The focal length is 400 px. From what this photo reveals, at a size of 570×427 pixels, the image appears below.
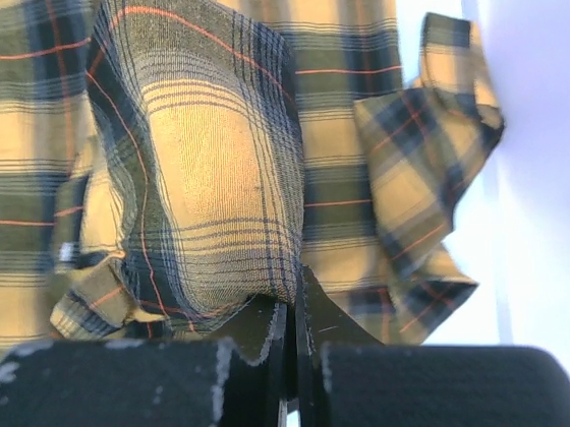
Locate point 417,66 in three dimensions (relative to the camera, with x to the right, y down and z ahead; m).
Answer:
(0.145, -0.161, 0.439)

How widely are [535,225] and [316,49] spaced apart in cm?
30.6

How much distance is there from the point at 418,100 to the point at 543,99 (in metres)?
0.13

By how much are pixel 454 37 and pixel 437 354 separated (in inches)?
19.59

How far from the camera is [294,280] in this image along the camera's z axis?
0.12m

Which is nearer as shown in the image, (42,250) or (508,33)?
(42,250)

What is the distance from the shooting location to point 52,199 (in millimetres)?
340

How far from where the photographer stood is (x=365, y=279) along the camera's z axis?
0.41 metres

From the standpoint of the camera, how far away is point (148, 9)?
14.1cm

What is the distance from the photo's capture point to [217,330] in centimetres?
8.6

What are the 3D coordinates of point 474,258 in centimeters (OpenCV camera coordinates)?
(23.1, 5.5, 48.0)

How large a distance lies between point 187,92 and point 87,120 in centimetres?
24.6

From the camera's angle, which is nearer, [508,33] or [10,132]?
[10,132]

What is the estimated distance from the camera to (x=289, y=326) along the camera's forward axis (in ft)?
0.32

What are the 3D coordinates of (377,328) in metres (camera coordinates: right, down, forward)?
(0.094, 0.119, 0.406)

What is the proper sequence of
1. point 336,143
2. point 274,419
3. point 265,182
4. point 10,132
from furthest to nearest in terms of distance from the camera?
point 336,143, point 10,132, point 265,182, point 274,419

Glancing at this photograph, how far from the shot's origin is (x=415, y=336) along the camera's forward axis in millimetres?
414

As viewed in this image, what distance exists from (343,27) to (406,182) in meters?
0.17

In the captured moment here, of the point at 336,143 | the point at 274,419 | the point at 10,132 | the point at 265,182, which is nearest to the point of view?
the point at 274,419

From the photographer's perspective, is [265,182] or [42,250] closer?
[265,182]

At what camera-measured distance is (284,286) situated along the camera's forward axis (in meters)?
0.12

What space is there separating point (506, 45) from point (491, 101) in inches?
2.34

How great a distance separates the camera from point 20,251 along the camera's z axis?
0.33 meters
